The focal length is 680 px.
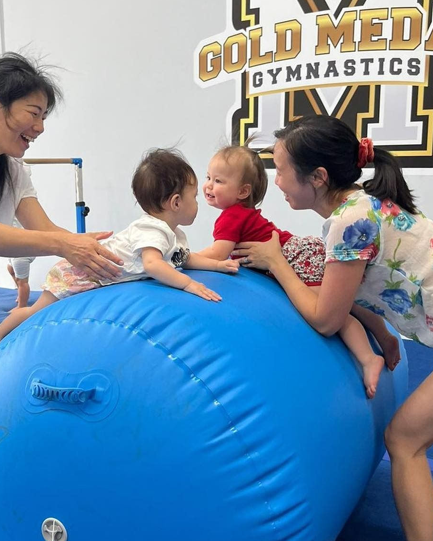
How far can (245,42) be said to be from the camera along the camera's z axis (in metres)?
4.35

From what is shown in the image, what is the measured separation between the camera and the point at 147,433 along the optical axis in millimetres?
1222

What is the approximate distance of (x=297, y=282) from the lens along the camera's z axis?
69.2 inches

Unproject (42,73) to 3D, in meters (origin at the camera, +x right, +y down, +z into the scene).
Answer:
(-0.49, -0.56, 1.91)

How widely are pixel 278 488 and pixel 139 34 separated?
4.05 meters

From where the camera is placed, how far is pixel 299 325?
5.29ft

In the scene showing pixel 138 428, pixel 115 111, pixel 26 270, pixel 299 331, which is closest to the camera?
pixel 138 428

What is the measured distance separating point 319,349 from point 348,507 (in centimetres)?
37

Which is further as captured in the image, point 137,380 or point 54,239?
point 54,239

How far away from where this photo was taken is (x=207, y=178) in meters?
2.00

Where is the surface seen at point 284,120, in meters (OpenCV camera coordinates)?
(0.43, -0.95, 4.32)

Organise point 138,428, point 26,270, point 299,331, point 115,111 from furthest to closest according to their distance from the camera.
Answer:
point 115,111
point 26,270
point 299,331
point 138,428

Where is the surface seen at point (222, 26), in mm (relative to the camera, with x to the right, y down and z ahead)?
(34, -1566, 4419)

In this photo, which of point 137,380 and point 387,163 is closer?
point 137,380

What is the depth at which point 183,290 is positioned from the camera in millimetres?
1503

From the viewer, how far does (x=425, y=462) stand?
1747mm

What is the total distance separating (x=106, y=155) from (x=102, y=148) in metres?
0.06

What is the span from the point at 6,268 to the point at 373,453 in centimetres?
454

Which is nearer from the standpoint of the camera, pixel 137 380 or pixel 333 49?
pixel 137 380

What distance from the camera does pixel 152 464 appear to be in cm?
121

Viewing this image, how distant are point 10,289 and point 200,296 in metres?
3.89

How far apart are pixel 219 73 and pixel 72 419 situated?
11.7 ft

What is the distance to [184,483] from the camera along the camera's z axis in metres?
1.21
